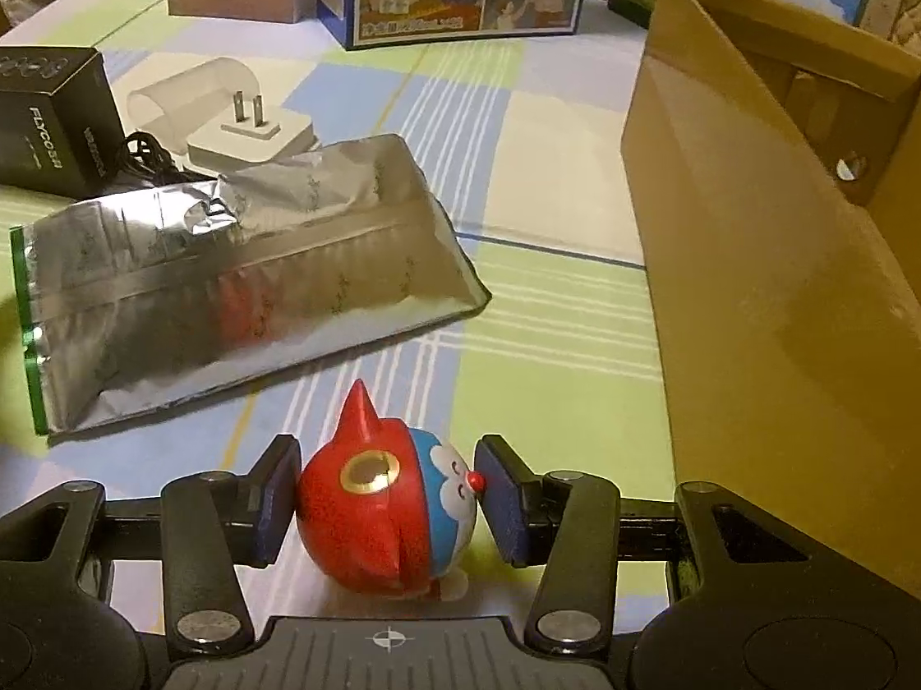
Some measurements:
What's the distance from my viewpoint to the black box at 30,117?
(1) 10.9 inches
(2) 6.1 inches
1
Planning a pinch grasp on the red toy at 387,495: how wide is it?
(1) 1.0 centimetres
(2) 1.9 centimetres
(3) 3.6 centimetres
3
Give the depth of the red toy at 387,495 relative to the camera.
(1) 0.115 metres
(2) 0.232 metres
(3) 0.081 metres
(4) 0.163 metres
1
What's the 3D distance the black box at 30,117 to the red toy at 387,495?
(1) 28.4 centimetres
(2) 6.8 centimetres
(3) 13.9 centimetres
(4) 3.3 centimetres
1
